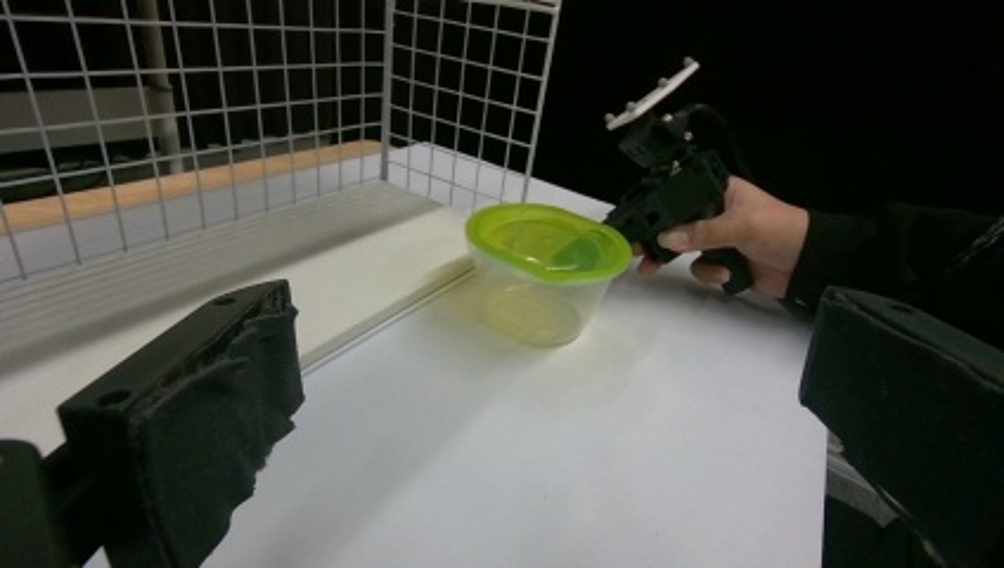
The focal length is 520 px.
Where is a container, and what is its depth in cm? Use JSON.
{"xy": [522, 270], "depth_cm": 29.0}
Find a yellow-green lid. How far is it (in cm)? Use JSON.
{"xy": [541, 240], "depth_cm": 36.9}
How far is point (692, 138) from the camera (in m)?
0.366
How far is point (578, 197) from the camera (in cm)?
59.2
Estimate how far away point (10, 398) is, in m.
0.213
